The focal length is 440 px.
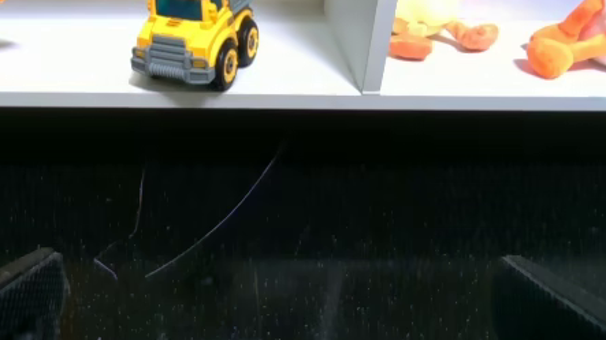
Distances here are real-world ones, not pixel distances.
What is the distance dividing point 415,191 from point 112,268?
9.37 inches

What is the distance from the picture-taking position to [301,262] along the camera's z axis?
0.300m

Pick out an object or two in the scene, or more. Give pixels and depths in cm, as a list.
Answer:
- yellow toy truck (194, 23): 25.6 cm

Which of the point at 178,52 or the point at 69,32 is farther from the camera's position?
the point at 69,32

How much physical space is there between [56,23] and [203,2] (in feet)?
0.655

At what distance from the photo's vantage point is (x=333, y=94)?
29.4cm

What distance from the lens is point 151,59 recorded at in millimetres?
257

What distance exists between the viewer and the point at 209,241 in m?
0.306

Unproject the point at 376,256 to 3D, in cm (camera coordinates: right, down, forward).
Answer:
(4.9, 5.8, 31.3)

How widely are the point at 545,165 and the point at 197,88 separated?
317 mm

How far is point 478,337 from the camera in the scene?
0.888ft

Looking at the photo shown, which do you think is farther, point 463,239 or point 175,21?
point 463,239

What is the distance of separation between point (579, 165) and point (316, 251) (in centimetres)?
26.9

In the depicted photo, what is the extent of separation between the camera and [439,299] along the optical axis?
28.9 centimetres

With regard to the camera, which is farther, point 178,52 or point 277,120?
point 277,120

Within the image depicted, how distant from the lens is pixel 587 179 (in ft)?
1.335

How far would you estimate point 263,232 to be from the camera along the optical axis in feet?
1.044

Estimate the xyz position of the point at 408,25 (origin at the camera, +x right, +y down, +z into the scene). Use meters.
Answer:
(0.083, -0.116, 0.358)
